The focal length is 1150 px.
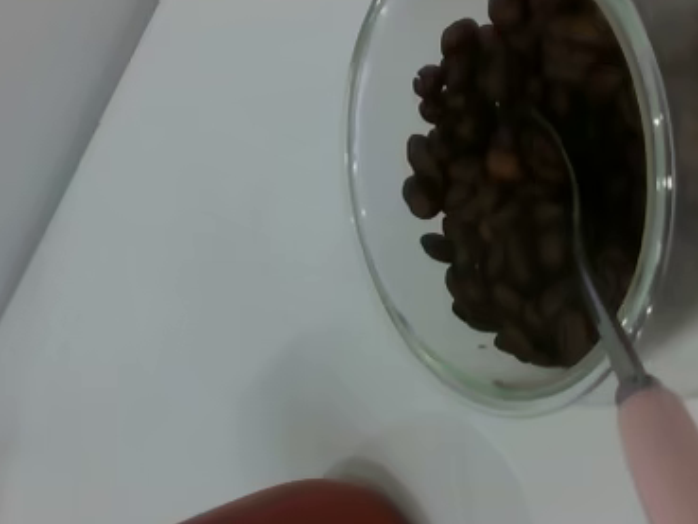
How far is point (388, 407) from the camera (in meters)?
0.381

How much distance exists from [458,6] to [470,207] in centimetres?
3.8

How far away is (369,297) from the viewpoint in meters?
0.382

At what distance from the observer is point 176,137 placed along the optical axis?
49.1 centimetres

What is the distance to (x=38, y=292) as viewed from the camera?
26.70 inches

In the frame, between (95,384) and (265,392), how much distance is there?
7.71 inches

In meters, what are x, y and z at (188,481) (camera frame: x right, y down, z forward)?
(-0.075, 0.102, 0.529)

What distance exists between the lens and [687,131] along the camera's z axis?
17.5 cm

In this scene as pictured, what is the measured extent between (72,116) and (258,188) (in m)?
0.164

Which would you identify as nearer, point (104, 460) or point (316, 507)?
point (316, 507)

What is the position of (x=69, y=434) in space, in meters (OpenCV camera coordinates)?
(-0.165, 0.101, 0.668)

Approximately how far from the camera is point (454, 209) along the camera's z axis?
0.732ft

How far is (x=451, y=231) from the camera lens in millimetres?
225

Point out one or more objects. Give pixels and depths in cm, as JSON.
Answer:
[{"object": "beans", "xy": [517, 184], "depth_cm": 21.2}, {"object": "pink spoon", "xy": [689, 487], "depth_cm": 14.2}]

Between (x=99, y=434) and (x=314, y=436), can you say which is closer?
(x=314, y=436)

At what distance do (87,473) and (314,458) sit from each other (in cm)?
26.4

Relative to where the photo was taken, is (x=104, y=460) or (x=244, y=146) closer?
(x=244, y=146)

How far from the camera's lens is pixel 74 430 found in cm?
66.0
